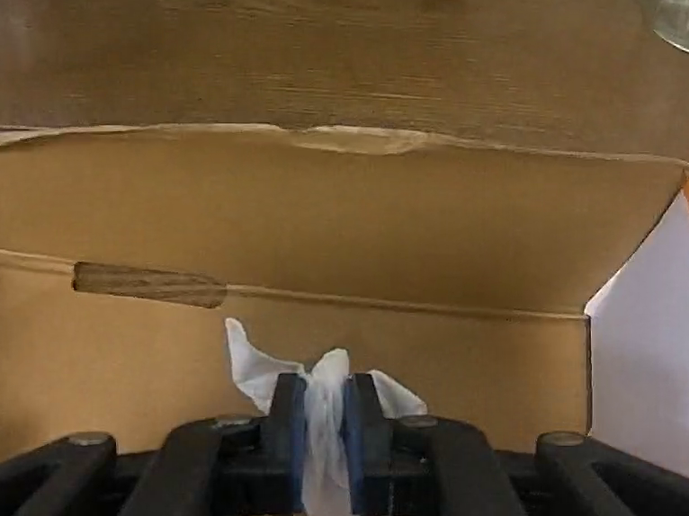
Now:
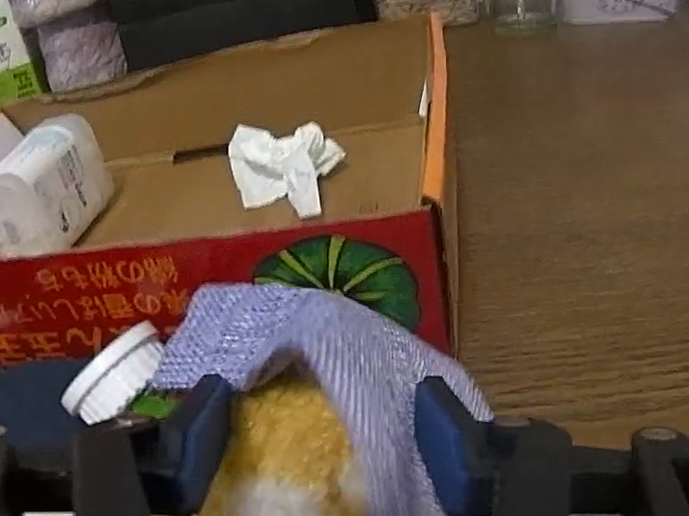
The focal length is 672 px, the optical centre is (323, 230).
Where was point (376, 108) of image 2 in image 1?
[500, 292]
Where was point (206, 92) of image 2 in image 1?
[133, 196]
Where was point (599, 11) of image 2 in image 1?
out of view
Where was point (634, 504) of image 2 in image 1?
on the gripper
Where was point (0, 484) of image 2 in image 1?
on the gripper
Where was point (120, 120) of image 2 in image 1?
out of view
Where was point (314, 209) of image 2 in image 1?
out of view
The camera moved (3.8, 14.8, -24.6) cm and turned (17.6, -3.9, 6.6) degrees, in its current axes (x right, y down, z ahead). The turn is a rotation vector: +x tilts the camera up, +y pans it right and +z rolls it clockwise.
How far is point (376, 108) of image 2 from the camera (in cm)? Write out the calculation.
In image 1: (500, 292)
Lens distortion: small
With the camera's turn undone = (500, 292) rotated by (-17.6, 3.9, -6.6) degrees = (585, 490)
Disparity in y = 490 - 108 = 382 px
Pixels from centre = 490 - 230 = 260 px
Depth = (focal length × move down - pixels from centre × move ahead) / disparity = (672 × 14.8 - 260 × (-24.6)) / 382 = (9945.6 - (-6396)) / 382 = 16341.6 / 382 = 42.8 cm
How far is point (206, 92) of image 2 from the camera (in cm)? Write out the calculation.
In image 1: (133, 196)
Lens distortion: small
With the camera's turn undone = (133, 196) rotated by (-17.6, 3.9, -6.6) degrees = (185, 425)
Disparity in y = 425 - 92 = 333 px
Pixels from centre = 425 - 230 = 195 px
Depth = (focal length × move down - pixels from centre × move ahead) / disparity = (672 × 14.8 - 195 × (-24.6)) / 333 = (9945.6 - (-4797)) / 333 = 14742.6 / 333 = 44.3 cm
